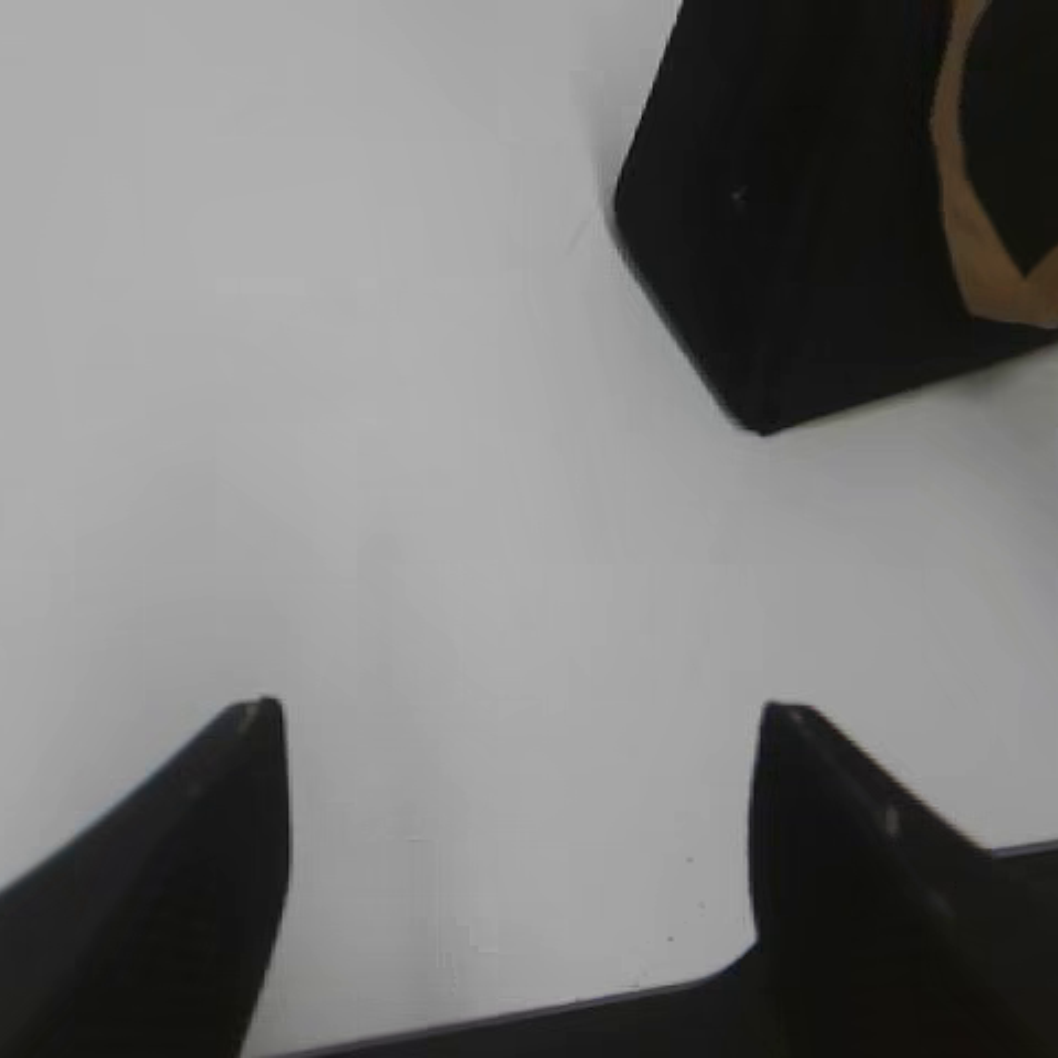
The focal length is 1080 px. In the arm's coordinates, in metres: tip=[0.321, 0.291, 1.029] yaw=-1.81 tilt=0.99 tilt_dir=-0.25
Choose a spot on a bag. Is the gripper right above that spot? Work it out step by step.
Bag: at (829, 219)
Spot straight below the gripper: below the image
Gap right in the image ≈ 0.121 m
Gap up in the image ≈ 0.279 m
Image right, in the arm's axes = (cos(yaw), sin(yaw)) = (cos(-1.81), sin(-1.81)) = (-0.237, -0.972)
Image up, in the arm's axes = (-sin(yaw), cos(yaw)) = (0.972, -0.237)
Move = gap right · image right + gap up · image up = 0.121 · (-0.237, -0.972) + 0.279 · (0.972, -0.237) = (0.243, -0.184) m
New position = tip + move = (0.321, 0.291) + (0.243, -0.184) = (0.564, 0.107) m
Distance to move = √(0.243² + (-0.184)²) = 0.305 m
Lined up (within 0.02 m)? 0.305 ≥ 0.02, so no
